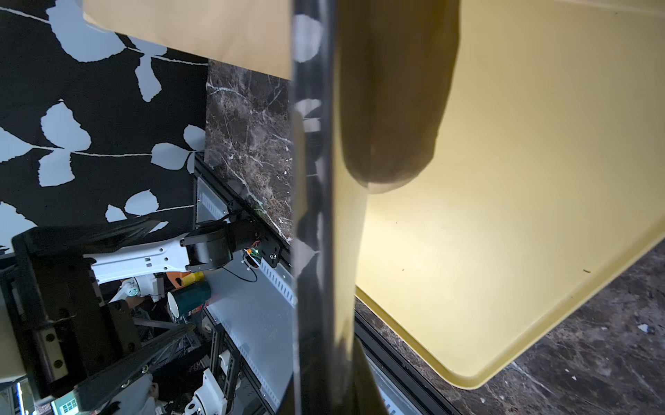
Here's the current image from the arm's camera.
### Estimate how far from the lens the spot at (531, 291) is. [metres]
0.242 meters

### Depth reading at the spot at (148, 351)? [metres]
0.198 meters

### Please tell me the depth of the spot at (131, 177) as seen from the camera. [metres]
0.603 meters

